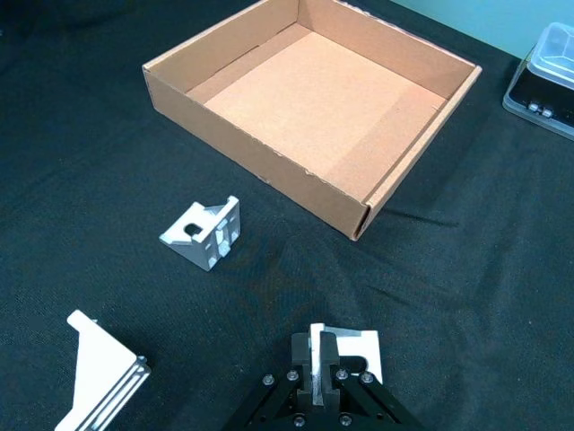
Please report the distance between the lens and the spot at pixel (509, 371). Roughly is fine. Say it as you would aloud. twenty-one centimetres
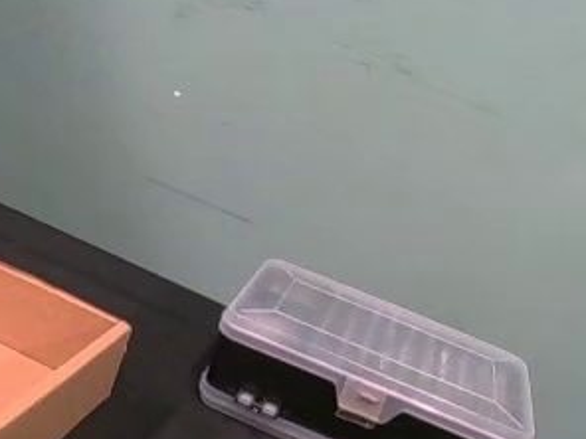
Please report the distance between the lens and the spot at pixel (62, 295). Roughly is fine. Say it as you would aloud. thirty-five centimetres
